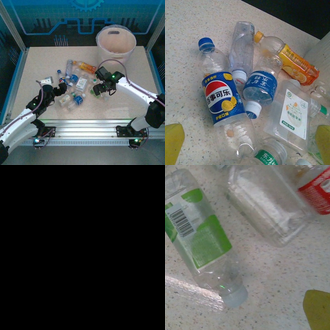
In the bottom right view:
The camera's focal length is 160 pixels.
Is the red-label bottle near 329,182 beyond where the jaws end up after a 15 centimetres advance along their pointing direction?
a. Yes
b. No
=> b
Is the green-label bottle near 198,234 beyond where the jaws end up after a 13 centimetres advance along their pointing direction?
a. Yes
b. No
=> b
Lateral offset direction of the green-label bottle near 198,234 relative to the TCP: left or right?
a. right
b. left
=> b
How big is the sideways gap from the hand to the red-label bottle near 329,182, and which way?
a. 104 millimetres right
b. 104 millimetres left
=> a
